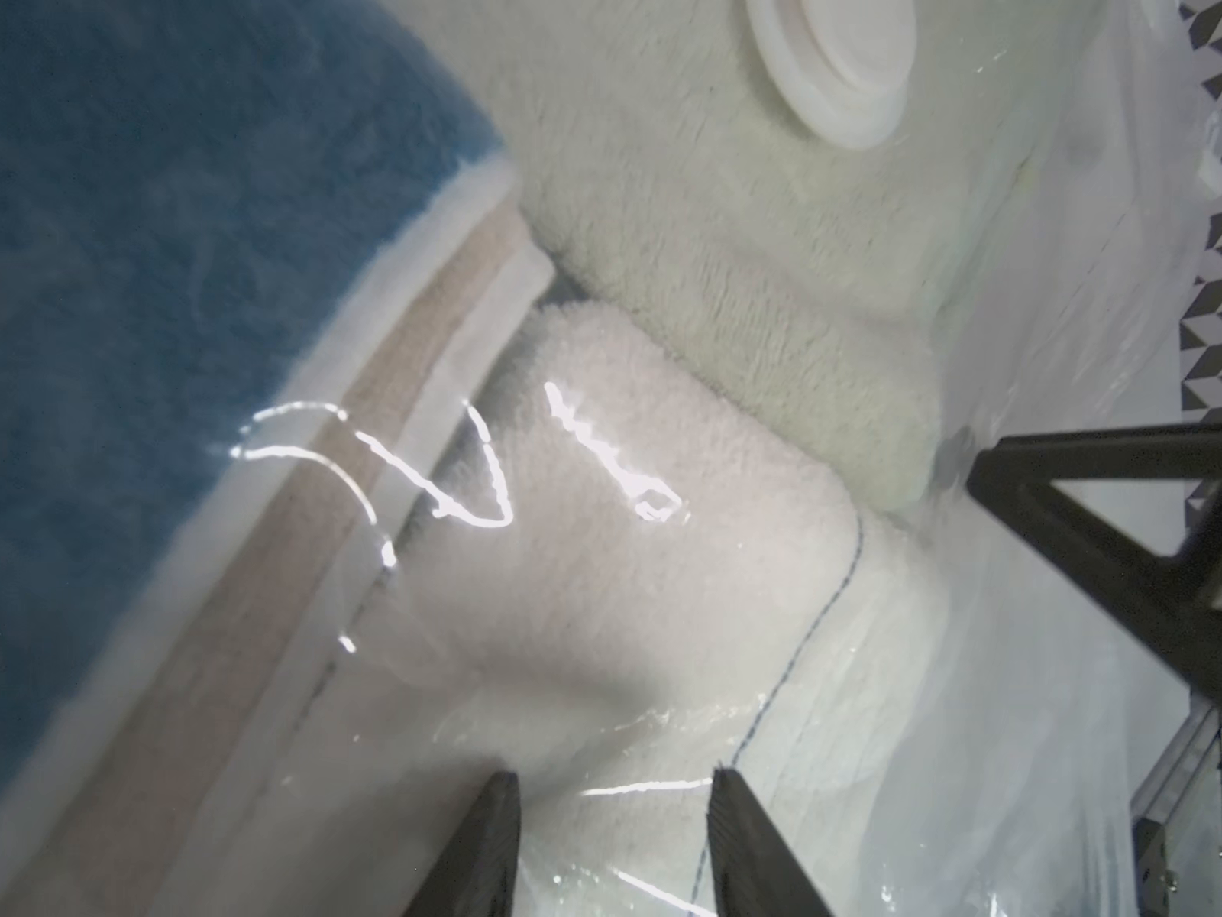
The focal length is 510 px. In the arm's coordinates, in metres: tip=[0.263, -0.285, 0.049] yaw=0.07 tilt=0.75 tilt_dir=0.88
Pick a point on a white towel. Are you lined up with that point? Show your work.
White towel: pixel (645, 571)
Where the gripper would land if lowered vertically: (550, 750)
Gap right in the image: about 0.015 m
Gap up in the image: about 0.032 m
Image right, in the arm's axes = (cos(yaw), sin(yaw)) = (cos(0.07), sin(0.07)) = (0.998, 0.070)
Image up, in the arm's axes = (-sin(yaw), cos(yaw)) = (-0.070, 0.998)
Move = gap right * image right + gap up * image up = 0.015 * (0.998, 0.070) + 0.032 * (-0.070, 0.998) = (0.013, 0.033) m
Goal = tip + move = (0.263, -0.285) + (0.013, 0.033) = (0.276, -0.252) m
Distance to move = sqrt(0.013^2 + 0.033^2) = 0.035 m
Lined up (within 0.02 m)? 0.035 >= 0.02, so no
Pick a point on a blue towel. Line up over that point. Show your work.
Blue towel: pixel (50, 319)
Where the gripper would land if lowered vertically: (550, 750)
Gap right in the image: about -0.069 m
Gap up in the image: about 0.063 m
Image right, in the arm's axes = (cos(yaw), sin(yaw)) = (cos(0.07), sin(0.07)) = (0.998, 0.070)
Image up, in the arm's axes = (-sin(yaw), cos(yaw)) = (-0.070, 0.998)
Move = gap right * image right + gap up * image up = -0.069 * (0.998, 0.070) + 0.063 * (-0.070, 0.998) = (-0.073, 0.058) m
Goal = tip + move = (0.263, -0.285) + (-0.073, 0.058) = (0.190, -0.227) m
Distance to move = sqrt((-0.073)^2 + 0.058^2) = 0.093 m
Already lined up (within 0.02 m)? 0.093 >= 0.02, so no
